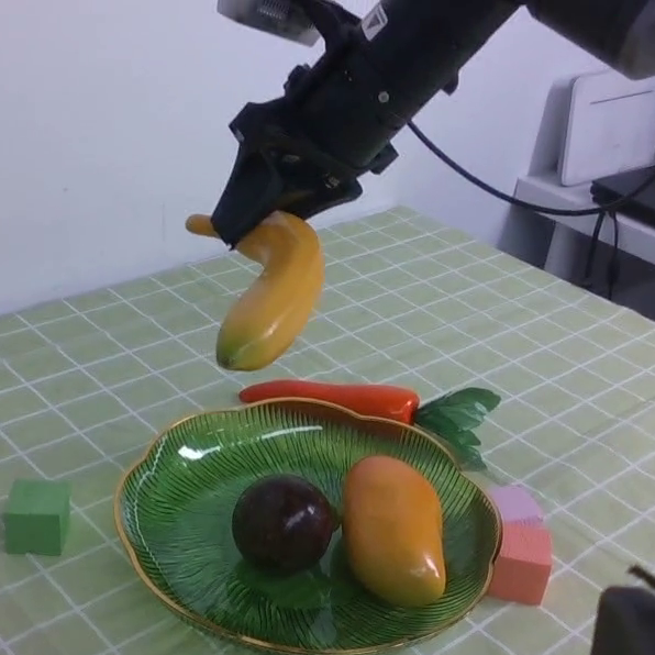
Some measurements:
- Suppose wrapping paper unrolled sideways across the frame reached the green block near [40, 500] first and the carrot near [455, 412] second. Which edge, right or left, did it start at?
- left
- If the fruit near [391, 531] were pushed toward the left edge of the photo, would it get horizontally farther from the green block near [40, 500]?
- no
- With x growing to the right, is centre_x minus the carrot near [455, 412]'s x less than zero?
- yes
